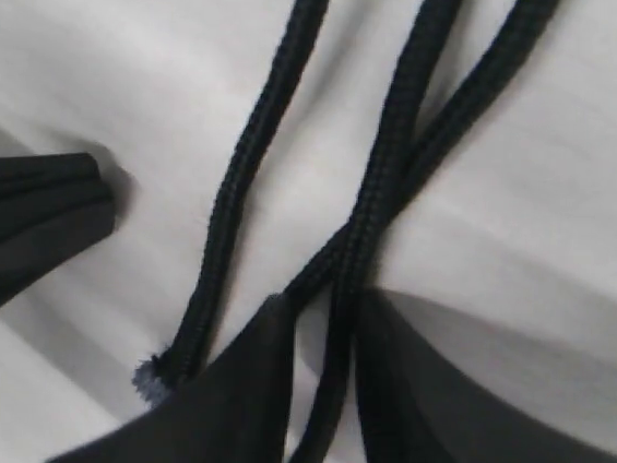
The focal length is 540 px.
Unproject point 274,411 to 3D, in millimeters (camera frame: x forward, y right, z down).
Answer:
(74, -5, 24)

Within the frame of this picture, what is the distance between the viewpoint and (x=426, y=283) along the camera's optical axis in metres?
0.111

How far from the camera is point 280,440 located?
85mm

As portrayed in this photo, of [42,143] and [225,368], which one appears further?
[42,143]

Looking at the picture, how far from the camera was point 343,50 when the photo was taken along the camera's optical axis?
104mm

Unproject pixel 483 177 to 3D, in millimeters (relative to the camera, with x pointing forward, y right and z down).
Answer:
(100, 32, -10)

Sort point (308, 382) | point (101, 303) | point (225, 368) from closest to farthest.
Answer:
point (225, 368) → point (308, 382) → point (101, 303)

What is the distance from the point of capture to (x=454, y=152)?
3.96 inches

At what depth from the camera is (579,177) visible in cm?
9.3

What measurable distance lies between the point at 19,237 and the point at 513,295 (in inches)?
4.11

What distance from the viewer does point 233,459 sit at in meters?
0.057

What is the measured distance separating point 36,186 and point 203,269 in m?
0.043

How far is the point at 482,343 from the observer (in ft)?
0.359

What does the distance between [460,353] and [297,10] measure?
75 millimetres

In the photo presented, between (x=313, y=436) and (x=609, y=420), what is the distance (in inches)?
2.39

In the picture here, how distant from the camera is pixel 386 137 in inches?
3.92

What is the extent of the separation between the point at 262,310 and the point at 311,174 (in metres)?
0.031

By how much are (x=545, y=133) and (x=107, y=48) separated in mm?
100

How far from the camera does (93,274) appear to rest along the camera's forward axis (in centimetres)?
15.4

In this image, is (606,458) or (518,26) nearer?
(606,458)

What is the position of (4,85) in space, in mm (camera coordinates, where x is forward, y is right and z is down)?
(147, -83, -40)

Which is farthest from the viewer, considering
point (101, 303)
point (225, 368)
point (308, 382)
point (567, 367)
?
point (101, 303)

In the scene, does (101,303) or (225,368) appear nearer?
(225,368)
